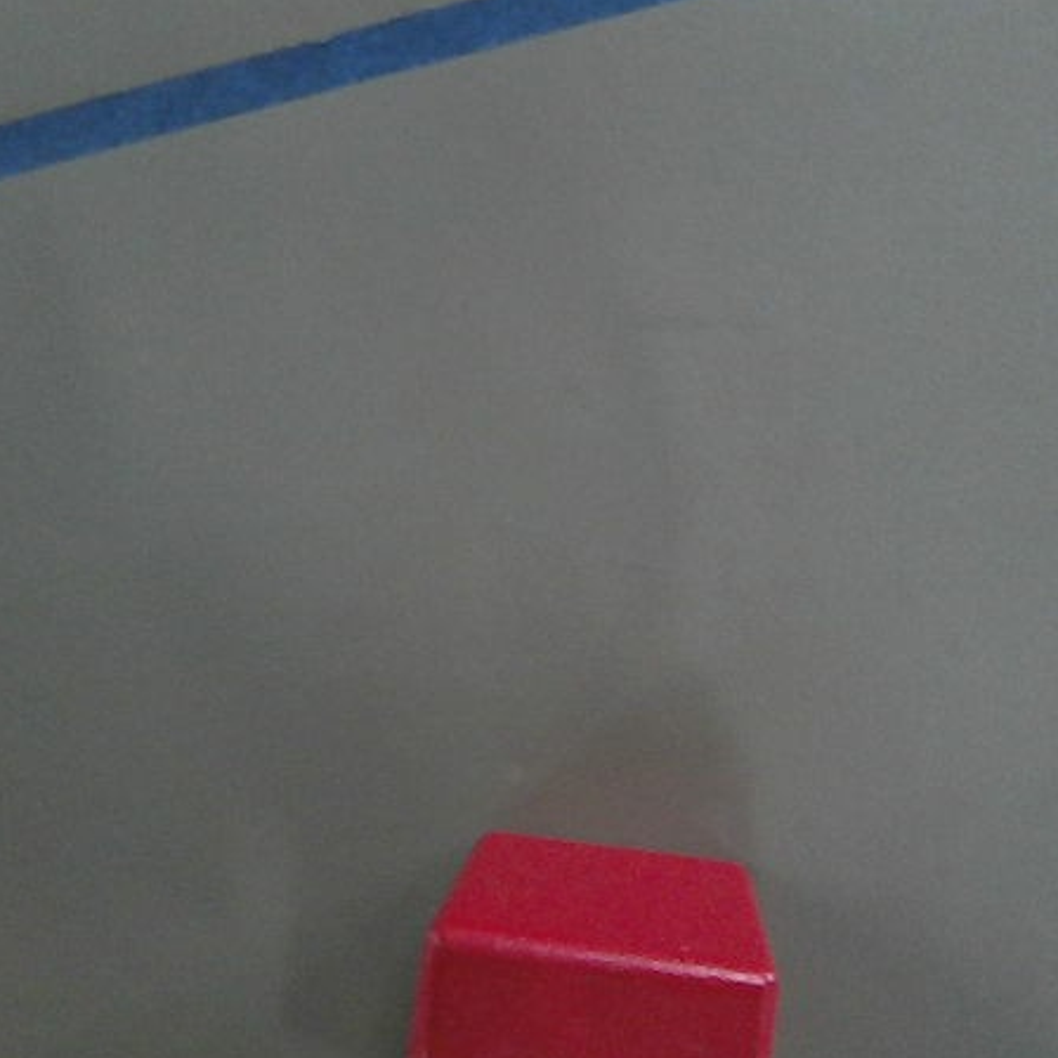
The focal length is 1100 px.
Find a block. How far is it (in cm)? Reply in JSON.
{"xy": [572, 957], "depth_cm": 15.3}
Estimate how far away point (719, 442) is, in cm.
20.3
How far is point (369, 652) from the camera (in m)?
0.20
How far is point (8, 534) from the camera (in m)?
0.20
